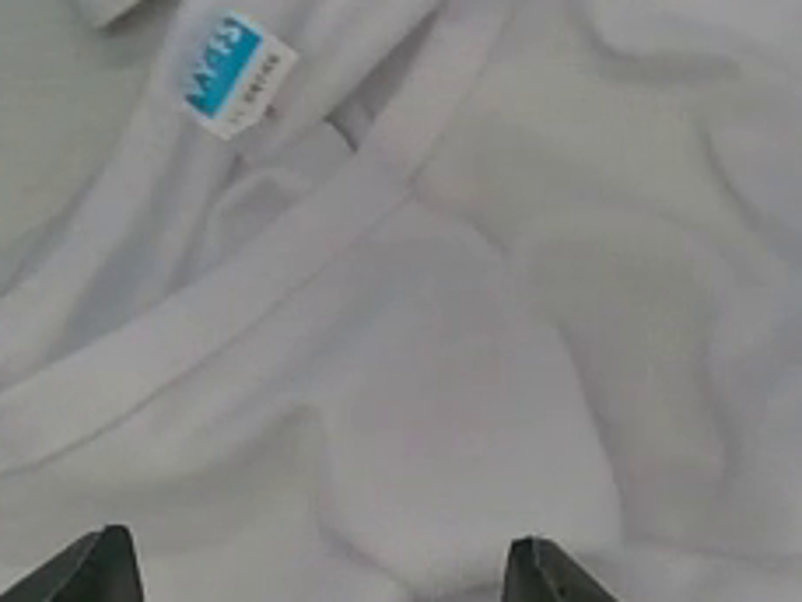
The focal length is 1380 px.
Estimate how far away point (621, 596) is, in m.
0.292
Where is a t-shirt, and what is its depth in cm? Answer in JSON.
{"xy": [730, 208], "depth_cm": 30.4}
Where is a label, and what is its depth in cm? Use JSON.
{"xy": [246, 64], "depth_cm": 30.4}
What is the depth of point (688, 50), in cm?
31.2
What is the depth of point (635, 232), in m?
0.308
